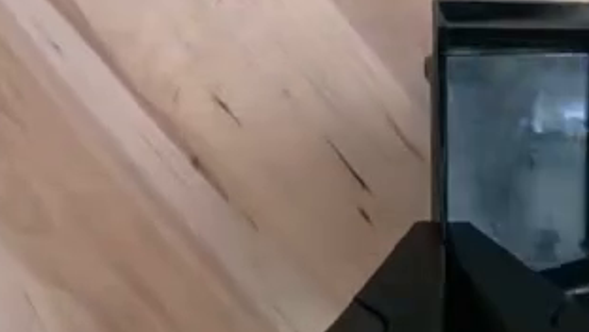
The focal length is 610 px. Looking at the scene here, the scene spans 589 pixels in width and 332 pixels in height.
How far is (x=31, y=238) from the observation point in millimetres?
146

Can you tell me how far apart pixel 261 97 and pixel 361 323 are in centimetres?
7.5

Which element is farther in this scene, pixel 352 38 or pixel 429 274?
pixel 352 38

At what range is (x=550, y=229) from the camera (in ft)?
0.426

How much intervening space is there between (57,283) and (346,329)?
98 millimetres

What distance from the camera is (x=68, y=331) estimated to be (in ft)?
0.485

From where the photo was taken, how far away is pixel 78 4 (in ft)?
0.450

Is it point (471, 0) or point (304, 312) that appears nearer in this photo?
point (471, 0)

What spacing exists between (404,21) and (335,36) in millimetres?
15

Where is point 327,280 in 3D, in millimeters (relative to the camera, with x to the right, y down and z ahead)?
(8, 25, 139)

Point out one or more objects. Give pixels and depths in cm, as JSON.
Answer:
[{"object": "small square black dish", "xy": [559, 159], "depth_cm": 12.7}]

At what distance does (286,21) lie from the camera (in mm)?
132

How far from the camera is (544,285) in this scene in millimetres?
75

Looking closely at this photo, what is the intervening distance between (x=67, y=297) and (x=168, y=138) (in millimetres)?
43

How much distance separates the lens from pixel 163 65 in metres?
0.137

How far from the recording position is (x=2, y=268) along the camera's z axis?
0.148 m

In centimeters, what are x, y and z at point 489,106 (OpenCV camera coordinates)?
(4.2, -1.3, 12.6)
